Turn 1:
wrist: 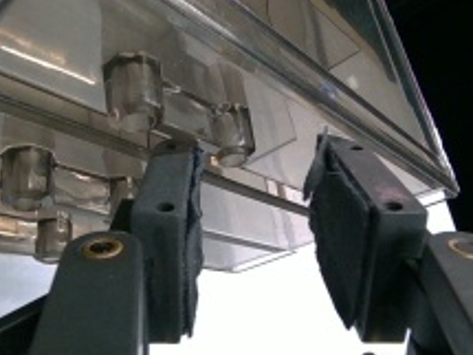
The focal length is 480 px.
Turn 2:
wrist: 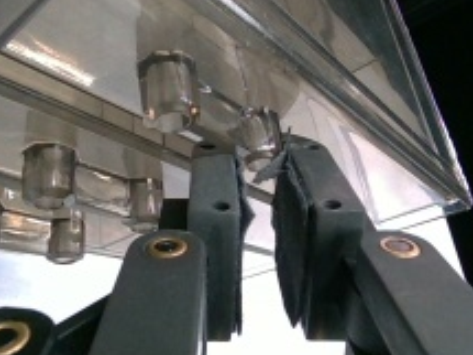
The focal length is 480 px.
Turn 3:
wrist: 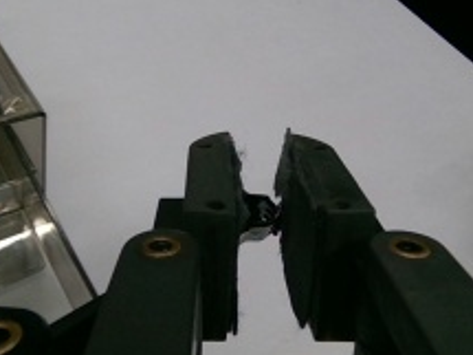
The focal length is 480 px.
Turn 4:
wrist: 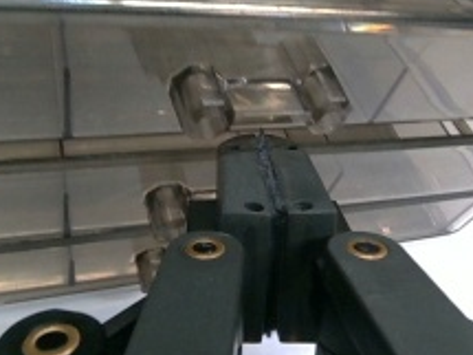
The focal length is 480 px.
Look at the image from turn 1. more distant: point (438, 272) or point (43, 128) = point (43, 128)
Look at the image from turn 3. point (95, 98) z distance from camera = 294 mm
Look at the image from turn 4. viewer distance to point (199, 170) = 97 mm
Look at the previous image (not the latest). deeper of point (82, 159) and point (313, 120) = point (313, 120)
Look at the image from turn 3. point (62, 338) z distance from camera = 66 mm
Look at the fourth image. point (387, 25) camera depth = 93 mm
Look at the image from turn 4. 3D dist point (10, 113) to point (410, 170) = 109 mm
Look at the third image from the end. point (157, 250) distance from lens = 72 mm
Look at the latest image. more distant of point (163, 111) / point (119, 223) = point (119, 223)
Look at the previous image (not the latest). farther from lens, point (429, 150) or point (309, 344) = point (429, 150)
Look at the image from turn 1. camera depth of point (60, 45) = 76 mm
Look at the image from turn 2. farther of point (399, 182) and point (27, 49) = point (399, 182)
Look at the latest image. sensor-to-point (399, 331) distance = 59 mm
